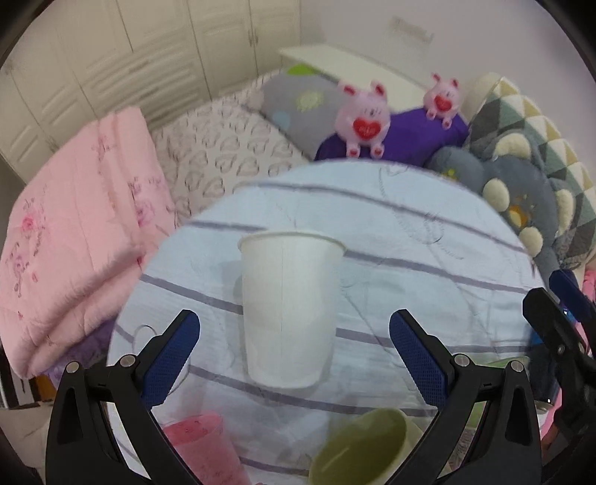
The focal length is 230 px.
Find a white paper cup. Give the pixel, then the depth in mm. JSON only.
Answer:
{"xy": [289, 310], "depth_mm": 120}

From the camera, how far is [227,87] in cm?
136.7

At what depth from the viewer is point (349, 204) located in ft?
0.706

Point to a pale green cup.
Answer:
(361, 448)

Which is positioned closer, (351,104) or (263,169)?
(351,104)

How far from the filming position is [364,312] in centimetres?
17.3

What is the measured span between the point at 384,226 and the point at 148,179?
2.251ft

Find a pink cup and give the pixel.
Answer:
(201, 451)

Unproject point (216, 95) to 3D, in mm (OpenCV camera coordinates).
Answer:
(-562, -1113, 1370)

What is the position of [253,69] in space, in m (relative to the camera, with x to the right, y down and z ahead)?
(-0.295, -1.323, 1.342)

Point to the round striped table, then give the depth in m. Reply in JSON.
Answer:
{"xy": [410, 239], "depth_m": 0.199}

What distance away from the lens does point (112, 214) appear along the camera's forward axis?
1.506 feet

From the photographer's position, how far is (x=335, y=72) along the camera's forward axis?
841mm

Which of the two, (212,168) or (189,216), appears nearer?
(189,216)

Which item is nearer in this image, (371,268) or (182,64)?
(371,268)

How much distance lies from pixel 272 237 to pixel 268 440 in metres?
0.154

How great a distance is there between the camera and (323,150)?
1.619ft

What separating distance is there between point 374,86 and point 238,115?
2.671 ft

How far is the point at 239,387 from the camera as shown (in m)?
0.149

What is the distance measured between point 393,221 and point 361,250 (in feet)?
0.159

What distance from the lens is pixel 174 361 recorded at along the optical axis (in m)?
0.079

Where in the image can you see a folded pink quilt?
(75, 231)
